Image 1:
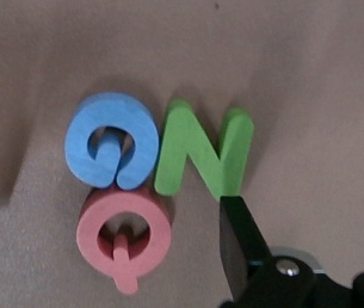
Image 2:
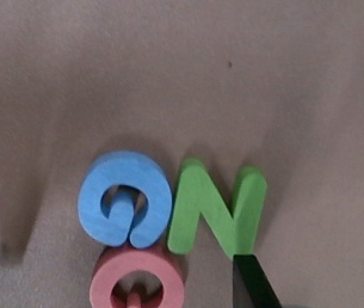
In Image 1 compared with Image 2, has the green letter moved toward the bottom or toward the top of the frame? toward the top
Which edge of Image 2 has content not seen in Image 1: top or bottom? top
